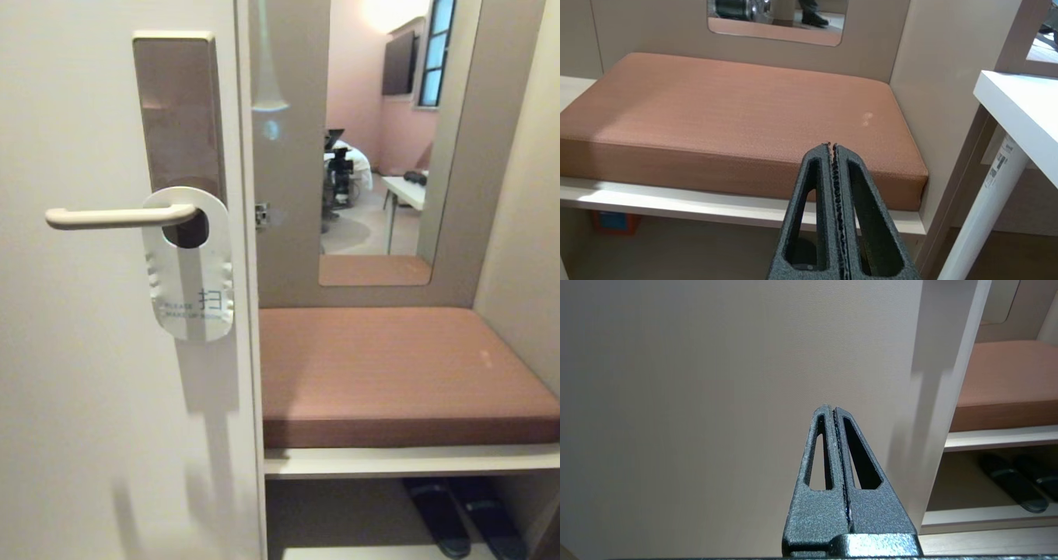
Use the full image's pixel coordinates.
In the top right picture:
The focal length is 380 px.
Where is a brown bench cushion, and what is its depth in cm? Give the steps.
Position in the image: (720, 110)
Edge pixels: (562, 110), (916, 146)
Apparent size = √((916 - 562)² + (146 - 110)²) = 356 px
True size ≈ 66.8 cm
Depth = focal length × true size / apparent size = 380 × 66.8 / 356 = 71.3 cm
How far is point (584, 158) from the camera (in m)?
0.659
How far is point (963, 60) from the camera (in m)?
0.588
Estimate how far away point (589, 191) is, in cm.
66.4
